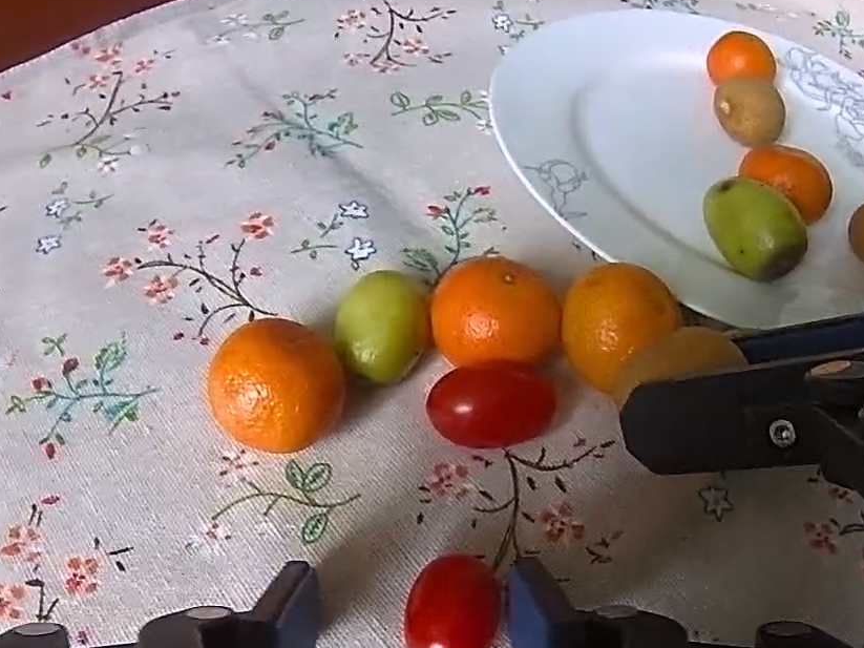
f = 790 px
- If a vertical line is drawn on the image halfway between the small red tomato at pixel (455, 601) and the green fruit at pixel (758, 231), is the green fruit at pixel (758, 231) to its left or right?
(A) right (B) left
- A
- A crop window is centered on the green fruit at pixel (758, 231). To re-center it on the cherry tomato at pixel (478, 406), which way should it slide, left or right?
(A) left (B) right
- A
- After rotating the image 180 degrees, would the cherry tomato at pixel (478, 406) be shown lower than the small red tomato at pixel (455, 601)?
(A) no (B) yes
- B
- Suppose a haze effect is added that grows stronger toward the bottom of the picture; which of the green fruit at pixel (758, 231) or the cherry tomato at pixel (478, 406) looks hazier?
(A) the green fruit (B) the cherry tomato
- B
